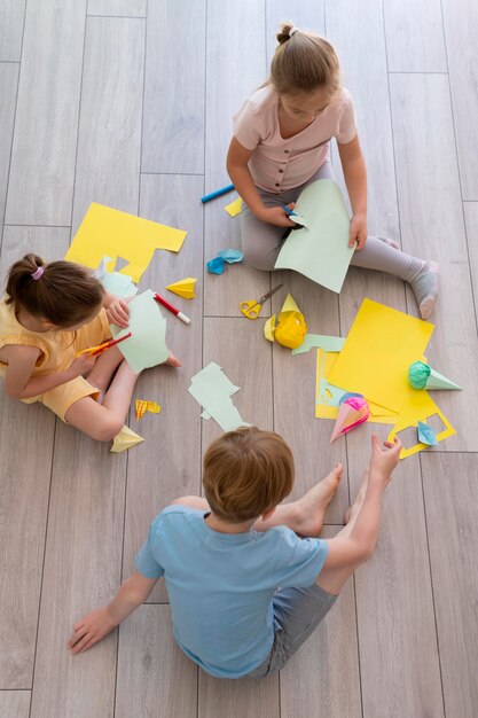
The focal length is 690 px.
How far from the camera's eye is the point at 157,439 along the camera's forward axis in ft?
4.77

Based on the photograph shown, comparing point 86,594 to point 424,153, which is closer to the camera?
point 86,594

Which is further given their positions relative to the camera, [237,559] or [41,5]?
[41,5]

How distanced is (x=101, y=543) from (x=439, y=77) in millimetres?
1439

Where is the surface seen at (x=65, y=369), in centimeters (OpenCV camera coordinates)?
(-34, 2, 137)

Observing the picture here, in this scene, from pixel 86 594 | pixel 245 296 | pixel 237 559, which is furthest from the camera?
pixel 245 296

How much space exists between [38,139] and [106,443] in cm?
79

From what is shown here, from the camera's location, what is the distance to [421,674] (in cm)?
131

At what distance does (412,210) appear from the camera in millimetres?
1690

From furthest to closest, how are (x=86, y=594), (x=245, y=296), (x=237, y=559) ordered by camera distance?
(x=245, y=296)
(x=86, y=594)
(x=237, y=559)

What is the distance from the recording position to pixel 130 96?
1.76 meters

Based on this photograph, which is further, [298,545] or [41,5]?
[41,5]

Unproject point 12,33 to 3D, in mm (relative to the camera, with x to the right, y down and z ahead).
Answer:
(-592, -848, 1812)

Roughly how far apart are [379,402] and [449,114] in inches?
32.1

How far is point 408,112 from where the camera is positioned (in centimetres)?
178

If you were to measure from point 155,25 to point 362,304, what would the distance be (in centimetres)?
93

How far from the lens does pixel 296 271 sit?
1582 mm

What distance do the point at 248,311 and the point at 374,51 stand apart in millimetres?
832

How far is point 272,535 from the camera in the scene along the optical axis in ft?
3.48

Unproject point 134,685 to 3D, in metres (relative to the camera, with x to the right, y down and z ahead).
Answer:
(-0.19, 0.60, 1.28)

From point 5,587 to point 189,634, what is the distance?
41 cm

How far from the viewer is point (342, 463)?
57.2 inches

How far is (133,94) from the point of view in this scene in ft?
5.77
